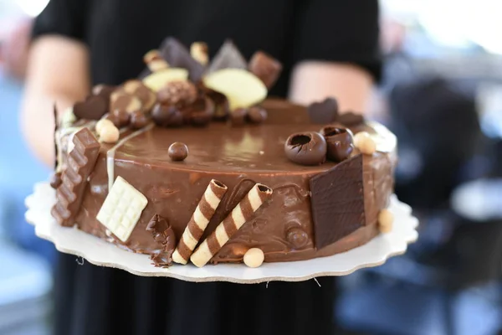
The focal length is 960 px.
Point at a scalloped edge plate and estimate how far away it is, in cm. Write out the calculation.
Location: (219, 272)
Edges: (35, 232), (403, 252)
Span in the image = sqrt((403 - 35)^2 + (252 - 232)^2) = 369 px
True span: about 26.2 cm
Depth = focal length * true span / span in the image = 960 * 26.2 / 369 = 68.2 cm
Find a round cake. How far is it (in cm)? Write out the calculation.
Location: (220, 173)
Edges: (59, 158), (391, 186)
Span in the image = sqrt((391 - 59)^2 + (186 - 158)^2) = 333 px
True span: about 23.9 cm
Depth = focal length * true span / span in the image = 960 * 23.9 / 333 = 68.9 cm
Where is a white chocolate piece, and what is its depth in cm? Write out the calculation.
Location: (122, 208)
Edges: (116, 236), (127, 182)
Span in the image = sqrt((127 - 116)^2 + (236 - 182)^2) = 55 px
True span: about 3.9 cm
Depth = focal length * true span / span in the image = 960 * 3.9 / 55 = 68.1 cm
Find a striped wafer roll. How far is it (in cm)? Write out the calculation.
Location: (231, 224)
Edges: (194, 264), (267, 186)
Span in the image = sqrt((267 - 194)^2 + (264 - 186)^2) = 107 px
True span: about 7.3 cm
Depth = focal length * true span / span in the image = 960 * 7.3 / 107 = 65.5 cm
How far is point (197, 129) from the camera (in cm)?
77.0
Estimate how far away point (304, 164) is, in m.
0.680
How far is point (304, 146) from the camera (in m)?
0.675
